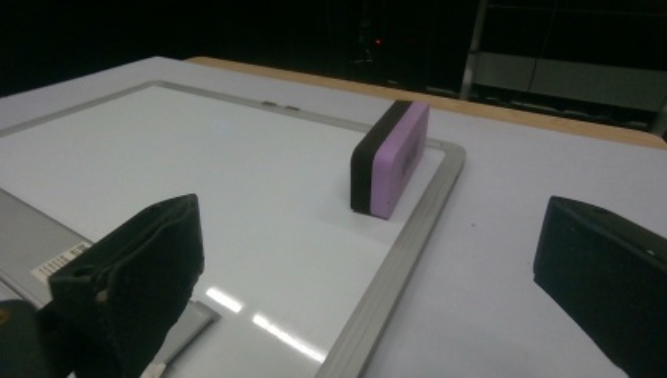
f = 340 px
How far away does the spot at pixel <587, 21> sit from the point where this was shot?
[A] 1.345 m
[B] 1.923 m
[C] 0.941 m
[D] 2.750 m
A
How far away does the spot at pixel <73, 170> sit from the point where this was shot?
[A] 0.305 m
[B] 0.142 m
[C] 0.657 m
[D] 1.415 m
A
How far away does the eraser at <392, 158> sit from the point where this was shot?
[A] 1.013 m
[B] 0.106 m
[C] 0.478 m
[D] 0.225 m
D
